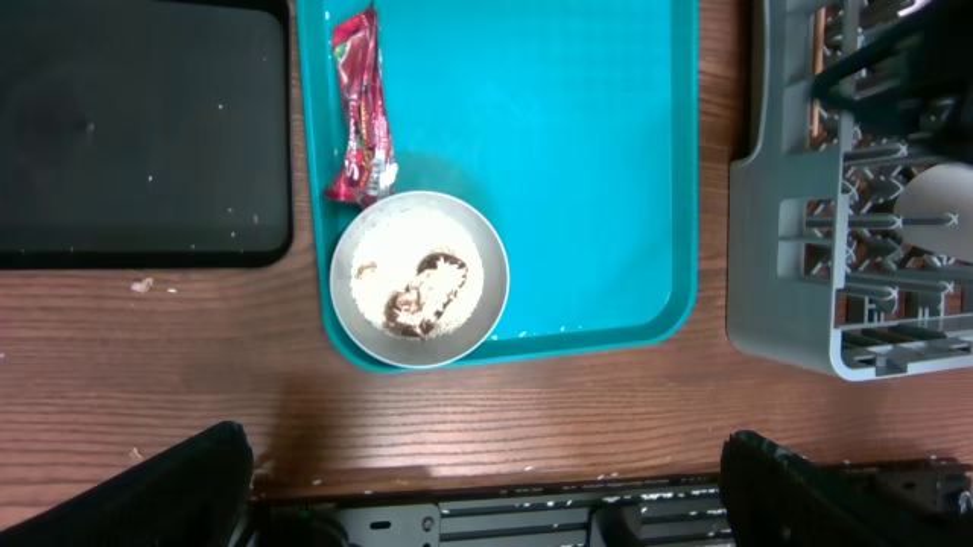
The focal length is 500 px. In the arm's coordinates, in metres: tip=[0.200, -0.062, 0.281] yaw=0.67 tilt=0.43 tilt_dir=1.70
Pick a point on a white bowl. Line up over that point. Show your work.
White bowl: at (403, 351)
Spot straight below the gripper: (400, 289)
Gap right in the picture ≈ 0.001 m
Gap up in the picture ≈ -0.043 m
Picture right, in the arm's axes = (cos(yaw), sin(yaw)) = (cos(0.67), sin(0.67)) = (0.784, 0.621)
Picture up, in the arm's axes = (-sin(yaw), cos(yaw)) = (-0.621, 0.784)
Move = gap right × picture right + gap up × picture up = 0.001 × (0.784, 0.621) + (-0.043) × (-0.621, 0.784) = (0.027, -0.033) m
Goal = tip + move = (0.200, -0.062) + (0.027, -0.033) = (0.227, -0.095) m
Distance to move = √(0.027² + (-0.033)²) = 0.043 m
Lined up to begin with (within 0.02 m)? 0.043 ≥ 0.02, so no
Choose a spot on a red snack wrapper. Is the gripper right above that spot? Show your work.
Red snack wrapper: at (362, 183)
Spot straight below the gripper: (400, 289)
Gap right in the picture ≈ -0.025 m
Gap up in the picture ≈ 0.073 m
Picture right, in the arm's axes = (cos(yaw), sin(yaw)) = (cos(0.67), sin(0.67)) = (0.784, 0.621)
Picture up, in the arm's axes = (-sin(yaw), cos(yaw)) = (-0.621, 0.784)
Move = gap right × picture right + gap up × picture up = -0.025 × (0.784, 0.621) + 0.073 × (-0.621, 0.784) = (-0.065, 0.042) m
Goal = tip + move = (0.200, -0.062) + (-0.065, 0.042) = (0.135, -0.020) m
Distance to move = √((-0.065)² + 0.042²) = 0.077 m
Lined up (within 0.02 m)? 0.077 ≥ 0.02, so no
